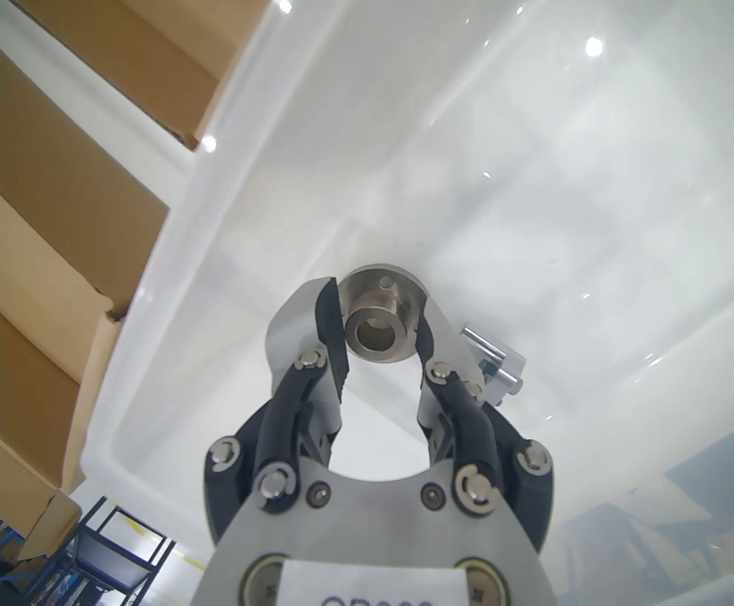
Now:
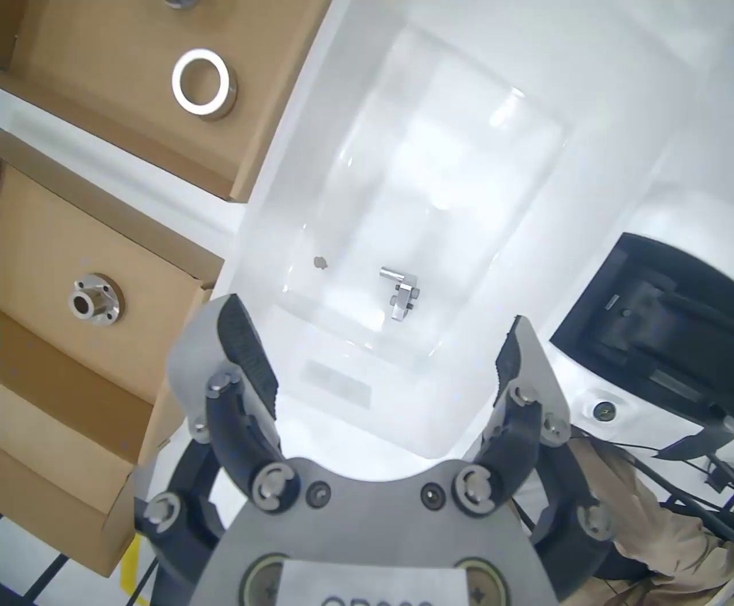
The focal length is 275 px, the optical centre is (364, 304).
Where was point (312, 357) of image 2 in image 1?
hidden
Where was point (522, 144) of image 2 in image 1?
out of view
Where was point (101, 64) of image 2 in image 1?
out of view
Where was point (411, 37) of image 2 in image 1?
out of view
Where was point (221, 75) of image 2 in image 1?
out of view
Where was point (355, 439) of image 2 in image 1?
hidden
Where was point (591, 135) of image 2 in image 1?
out of view
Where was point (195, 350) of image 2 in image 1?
moved
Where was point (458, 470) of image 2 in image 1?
on the gripper
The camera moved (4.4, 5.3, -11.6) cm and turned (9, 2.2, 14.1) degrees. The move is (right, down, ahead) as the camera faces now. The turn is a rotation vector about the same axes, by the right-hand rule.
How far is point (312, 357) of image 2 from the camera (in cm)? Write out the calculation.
In image 1: hidden, so can't triangulate
Depth ≈ 28.8 cm
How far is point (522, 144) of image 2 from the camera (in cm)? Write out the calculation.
In image 1: out of view, so can't triangulate
Depth ≈ 22.6 cm
